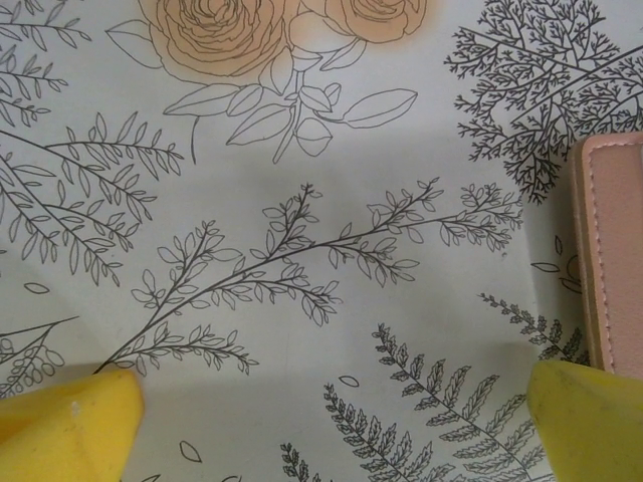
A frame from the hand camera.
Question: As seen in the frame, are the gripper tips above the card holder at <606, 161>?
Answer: no

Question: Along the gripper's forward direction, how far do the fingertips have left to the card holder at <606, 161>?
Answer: about 30mm

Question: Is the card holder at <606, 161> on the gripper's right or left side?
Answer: right

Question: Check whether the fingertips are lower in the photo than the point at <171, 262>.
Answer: yes

